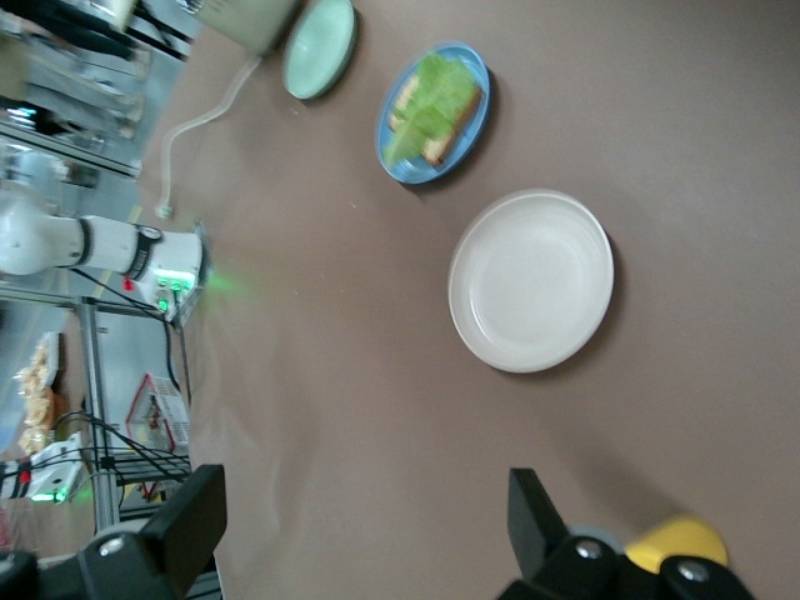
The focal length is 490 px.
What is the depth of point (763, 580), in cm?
37.3
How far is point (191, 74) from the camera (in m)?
1.410
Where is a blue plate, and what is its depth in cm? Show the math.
Location: (409, 171)
Opposite edges: (396, 179), (470, 49)
Apparent size = sqrt((470 - 396)**2 + (179 - 49)**2) = 150 px
True size ~ 19.6 cm
Depth = focal length * true size / apparent size = 490 * 19.6 / 150 = 64.0 cm
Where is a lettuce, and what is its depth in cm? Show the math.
Location: (440, 99)
Opposite edges: (402, 159), (456, 59)
Apparent size = sqrt((456 - 402)**2 + (159 - 59)**2) = 114 px
True size ~ 14.7 cm
Depth = focal length * true size / apparent size = 490 * 14.7 / 114 = 63.2 cm
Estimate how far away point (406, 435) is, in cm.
63.8
